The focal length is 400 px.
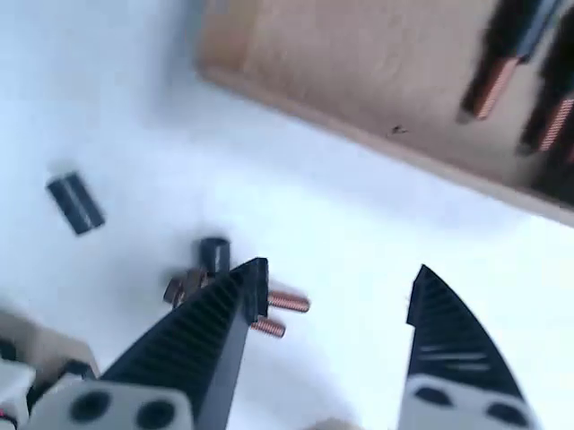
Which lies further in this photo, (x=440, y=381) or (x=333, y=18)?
(x=333, y=18)

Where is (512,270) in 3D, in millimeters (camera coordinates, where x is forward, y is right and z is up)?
(226, 121, -31)

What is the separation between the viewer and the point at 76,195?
0.725 feet

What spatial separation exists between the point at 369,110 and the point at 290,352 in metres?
0.149

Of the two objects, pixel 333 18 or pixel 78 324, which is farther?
pixel 78 324

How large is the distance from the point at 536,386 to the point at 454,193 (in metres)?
0.135

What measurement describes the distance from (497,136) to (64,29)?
0.224 metres

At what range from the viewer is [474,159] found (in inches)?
8.13

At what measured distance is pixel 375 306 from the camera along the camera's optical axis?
236mm

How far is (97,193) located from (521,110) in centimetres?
22.6

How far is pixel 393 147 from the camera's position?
0.480 feet

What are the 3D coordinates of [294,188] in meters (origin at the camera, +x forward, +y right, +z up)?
(0.219, 0.000, 0.014)

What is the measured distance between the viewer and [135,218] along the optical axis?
0.227m

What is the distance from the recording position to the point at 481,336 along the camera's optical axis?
9.5 centimetres

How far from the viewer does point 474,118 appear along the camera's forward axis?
202 mm

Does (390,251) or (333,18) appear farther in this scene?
(390,251)

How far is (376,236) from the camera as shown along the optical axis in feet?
0.735
